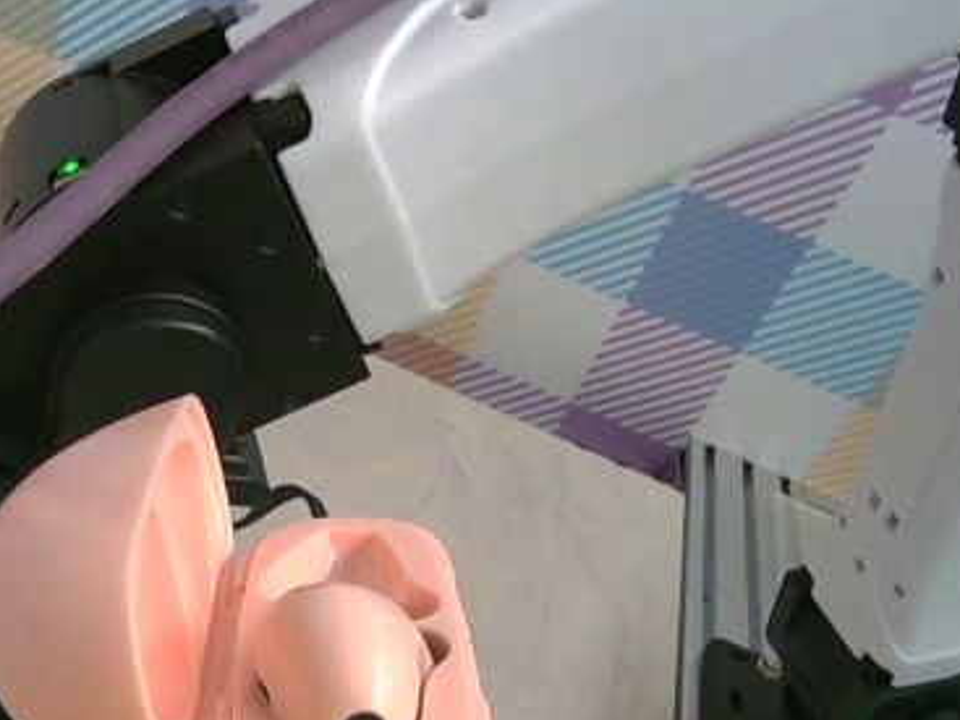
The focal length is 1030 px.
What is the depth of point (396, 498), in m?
0.59
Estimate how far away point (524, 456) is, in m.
0.67
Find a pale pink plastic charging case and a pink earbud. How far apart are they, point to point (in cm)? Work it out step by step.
Pale pink plastic charging case: pixel (119, 619), depth ≈ 7.9 cm
Pink earbud: pixel (346, 661), depth ≈ 7.9 cm
Gap across the image ≈ 1.8 cm
Depth gap = 7.9 - 7.9 = 0.0 cm
Total distance = sqrt(gap across the image^2 + depth gap^2) = sqrt(1.8^2 + 0.0^2) = 1.8 cm
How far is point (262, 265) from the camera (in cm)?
18.7
